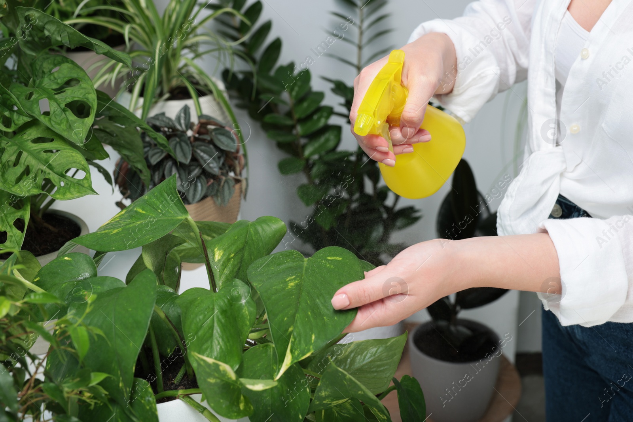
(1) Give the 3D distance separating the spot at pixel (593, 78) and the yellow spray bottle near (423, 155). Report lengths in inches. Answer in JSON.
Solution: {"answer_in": 8.4}
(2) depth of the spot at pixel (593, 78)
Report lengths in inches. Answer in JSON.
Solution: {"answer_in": 26.9}
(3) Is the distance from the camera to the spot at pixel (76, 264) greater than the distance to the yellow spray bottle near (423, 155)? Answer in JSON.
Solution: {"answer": false}
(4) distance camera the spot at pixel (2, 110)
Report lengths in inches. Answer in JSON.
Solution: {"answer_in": 27.1}
